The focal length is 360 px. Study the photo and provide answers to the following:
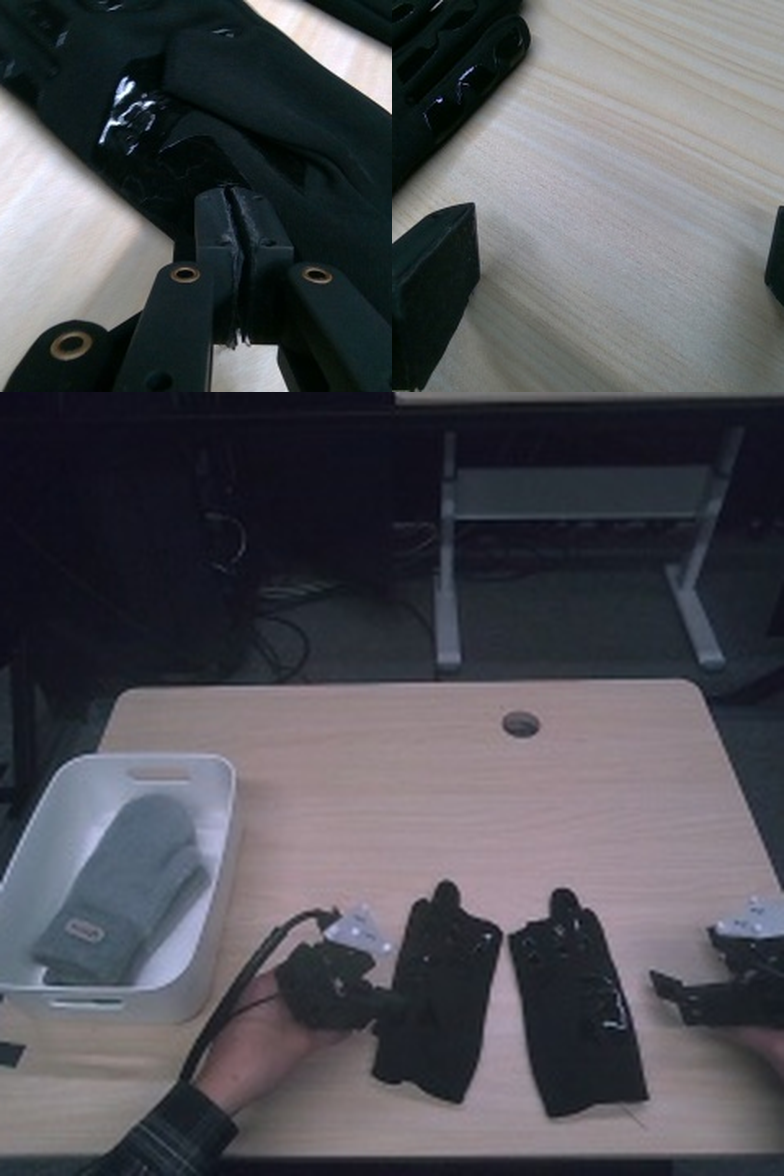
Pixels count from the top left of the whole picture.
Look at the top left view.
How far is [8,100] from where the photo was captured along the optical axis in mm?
123

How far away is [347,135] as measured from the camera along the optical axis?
135mm

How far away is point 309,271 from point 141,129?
0.066 m

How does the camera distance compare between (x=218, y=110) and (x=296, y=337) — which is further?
(x=218, y=110)

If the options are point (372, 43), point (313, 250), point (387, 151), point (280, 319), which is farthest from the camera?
point (372, 43)

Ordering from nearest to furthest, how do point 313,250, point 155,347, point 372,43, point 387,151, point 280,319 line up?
point 155,347, point 280,319, point 313,250, point 387,151, point 372,43

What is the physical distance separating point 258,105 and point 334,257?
0.190 ft

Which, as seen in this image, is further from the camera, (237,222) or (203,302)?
(237,222)

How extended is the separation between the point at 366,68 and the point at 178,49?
0.091m

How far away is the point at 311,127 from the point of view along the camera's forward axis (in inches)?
5.06

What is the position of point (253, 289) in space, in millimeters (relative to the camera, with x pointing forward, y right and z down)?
(75, 12, 20)

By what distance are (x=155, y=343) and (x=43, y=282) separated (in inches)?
2.73

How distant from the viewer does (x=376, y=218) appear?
121 millimetres

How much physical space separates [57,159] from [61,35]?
0.040m

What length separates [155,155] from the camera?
0.352 feet

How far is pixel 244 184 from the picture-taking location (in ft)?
0.369

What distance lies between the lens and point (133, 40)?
124 millimetres

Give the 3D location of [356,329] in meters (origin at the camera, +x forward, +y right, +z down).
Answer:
(0.055, 0.025, 0.021)

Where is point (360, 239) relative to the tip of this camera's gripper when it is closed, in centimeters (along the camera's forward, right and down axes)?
(0.2, 4.3, 0.7)

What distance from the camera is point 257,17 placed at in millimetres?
149

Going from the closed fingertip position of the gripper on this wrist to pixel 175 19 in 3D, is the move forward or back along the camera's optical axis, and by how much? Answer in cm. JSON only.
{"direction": "forward", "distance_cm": 2.2}

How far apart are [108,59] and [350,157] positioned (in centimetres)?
9.1

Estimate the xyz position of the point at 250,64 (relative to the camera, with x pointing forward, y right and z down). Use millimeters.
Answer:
(136, 21, -51)

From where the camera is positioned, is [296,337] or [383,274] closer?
[296,337]

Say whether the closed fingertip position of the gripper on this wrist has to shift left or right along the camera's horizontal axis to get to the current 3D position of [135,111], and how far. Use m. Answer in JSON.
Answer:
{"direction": "left", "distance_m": 0.029}

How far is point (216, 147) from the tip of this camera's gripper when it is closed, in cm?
2.4

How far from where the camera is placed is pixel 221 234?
81mm
